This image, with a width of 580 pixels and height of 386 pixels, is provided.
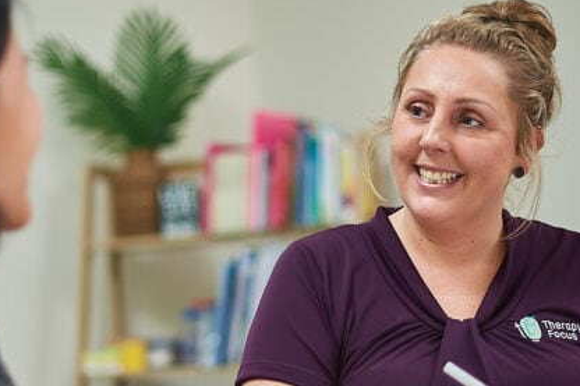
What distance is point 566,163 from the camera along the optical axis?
5.51 ft

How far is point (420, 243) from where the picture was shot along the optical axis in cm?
150

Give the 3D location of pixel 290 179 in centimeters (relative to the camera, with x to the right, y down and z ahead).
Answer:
(0, -5, 340)

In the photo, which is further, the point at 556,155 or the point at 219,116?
the point at 219,116

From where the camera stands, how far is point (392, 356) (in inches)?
53.2

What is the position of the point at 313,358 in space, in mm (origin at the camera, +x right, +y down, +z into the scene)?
(30, 217, 1346)

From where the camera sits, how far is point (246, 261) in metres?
3.42

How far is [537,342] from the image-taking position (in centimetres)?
139

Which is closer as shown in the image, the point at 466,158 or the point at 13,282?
the point at 466,158

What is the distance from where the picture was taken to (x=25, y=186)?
0.75m

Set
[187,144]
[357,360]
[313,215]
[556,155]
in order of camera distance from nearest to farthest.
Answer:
1. [357,360]
2. [556,155]
3. [313,215]
4. [187,144]

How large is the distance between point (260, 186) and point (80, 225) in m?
0.77

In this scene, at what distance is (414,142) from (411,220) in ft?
0.43

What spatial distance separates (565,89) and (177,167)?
2.19m

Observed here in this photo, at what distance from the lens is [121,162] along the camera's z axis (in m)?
3.74

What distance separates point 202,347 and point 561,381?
2.22 meters

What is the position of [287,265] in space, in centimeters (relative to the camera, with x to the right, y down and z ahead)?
(0, 10, 142)

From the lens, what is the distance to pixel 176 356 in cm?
354

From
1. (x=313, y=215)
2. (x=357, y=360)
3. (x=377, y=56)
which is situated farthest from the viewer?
(x=313, y=215)

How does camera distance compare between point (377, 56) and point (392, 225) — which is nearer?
point (392, 225)

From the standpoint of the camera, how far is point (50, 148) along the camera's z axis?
12.1ft

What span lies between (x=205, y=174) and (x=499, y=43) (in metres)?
2.18

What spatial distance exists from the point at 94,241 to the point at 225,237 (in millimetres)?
478
